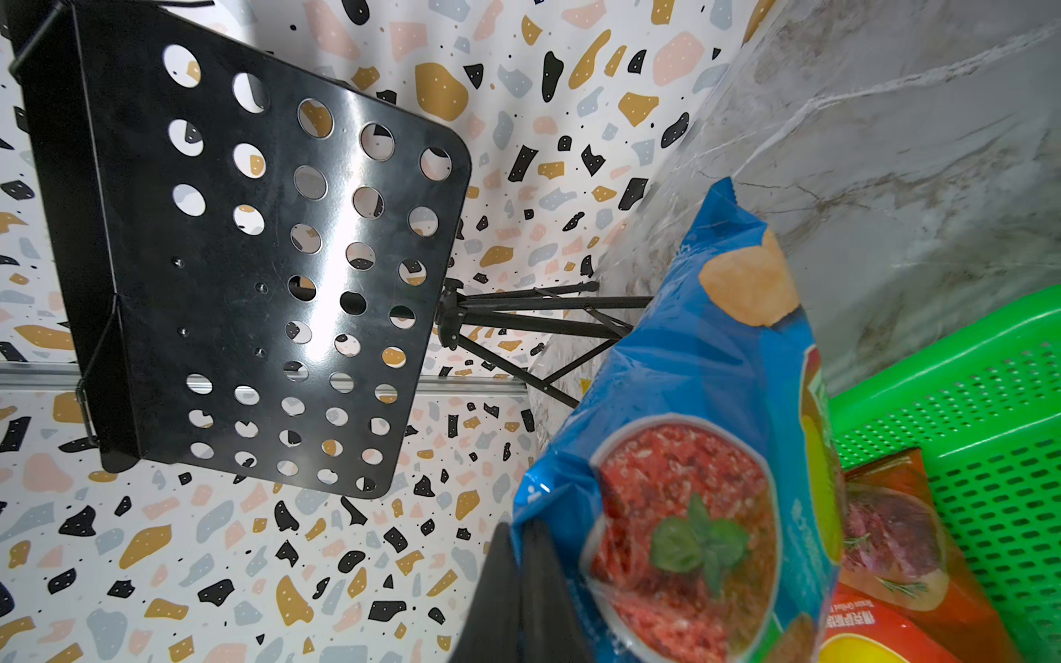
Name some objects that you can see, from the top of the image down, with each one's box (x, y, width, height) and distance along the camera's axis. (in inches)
- black music stand: [6, 0, 465, 498], 12.0 in
- orange food package: [820, 450, 202, 213], 9.1 in

